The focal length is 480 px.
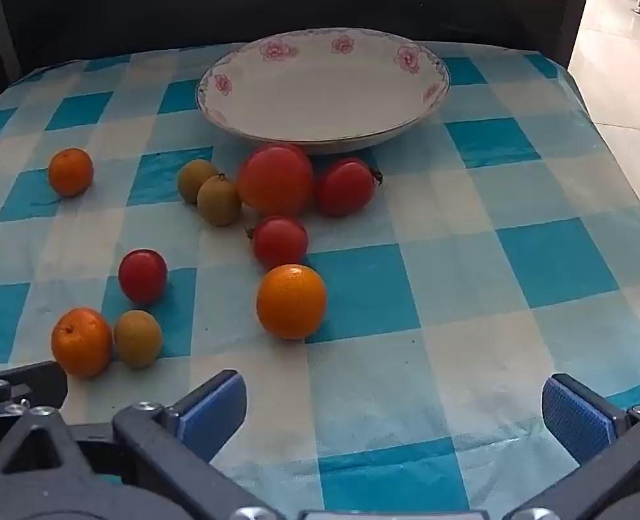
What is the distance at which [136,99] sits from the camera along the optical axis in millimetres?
393

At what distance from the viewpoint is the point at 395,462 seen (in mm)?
181

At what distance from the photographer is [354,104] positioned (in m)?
0.349

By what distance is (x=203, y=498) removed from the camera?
2.46 inches

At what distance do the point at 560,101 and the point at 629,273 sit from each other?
7.33 inches

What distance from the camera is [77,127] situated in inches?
14.47

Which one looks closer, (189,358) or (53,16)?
(189,358)

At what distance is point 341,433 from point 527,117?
10.89 inches

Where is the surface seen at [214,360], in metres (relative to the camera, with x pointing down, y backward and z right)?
(0.047, -0.221, -0.051)

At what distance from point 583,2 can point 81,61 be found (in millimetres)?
535

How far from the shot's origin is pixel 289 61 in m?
0.389

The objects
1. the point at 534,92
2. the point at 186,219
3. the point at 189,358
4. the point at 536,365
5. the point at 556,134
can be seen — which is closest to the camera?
the point at 536,365

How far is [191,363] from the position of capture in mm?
220

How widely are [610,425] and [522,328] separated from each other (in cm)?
14.0

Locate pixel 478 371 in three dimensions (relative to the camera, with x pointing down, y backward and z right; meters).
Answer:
(0.051, -0.204, 0.071)

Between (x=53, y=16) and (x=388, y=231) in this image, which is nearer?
(x=388, y=231)

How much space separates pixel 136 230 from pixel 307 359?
141 mm

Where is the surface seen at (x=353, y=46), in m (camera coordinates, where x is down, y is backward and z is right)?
(-0.186, -0.389, 0.024)

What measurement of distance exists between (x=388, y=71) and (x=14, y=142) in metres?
0.334

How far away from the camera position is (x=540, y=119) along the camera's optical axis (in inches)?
13.00

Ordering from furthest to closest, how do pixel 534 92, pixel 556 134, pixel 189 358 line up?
pixel 534 92, pixel 556 134, pixel 189 358

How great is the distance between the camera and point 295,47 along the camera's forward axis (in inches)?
15.44

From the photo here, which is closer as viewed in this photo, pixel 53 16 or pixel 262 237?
pixel 262 237
